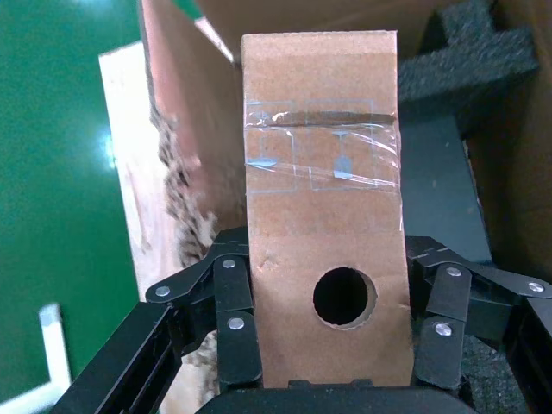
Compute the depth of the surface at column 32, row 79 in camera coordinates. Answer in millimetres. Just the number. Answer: 495
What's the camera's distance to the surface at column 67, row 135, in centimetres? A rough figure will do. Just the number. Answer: 48
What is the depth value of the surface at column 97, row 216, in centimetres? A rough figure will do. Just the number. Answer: 47
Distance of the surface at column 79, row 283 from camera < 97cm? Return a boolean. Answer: True
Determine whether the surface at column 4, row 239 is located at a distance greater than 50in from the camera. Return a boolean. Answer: False
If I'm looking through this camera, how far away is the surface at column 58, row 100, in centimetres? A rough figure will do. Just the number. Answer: 49
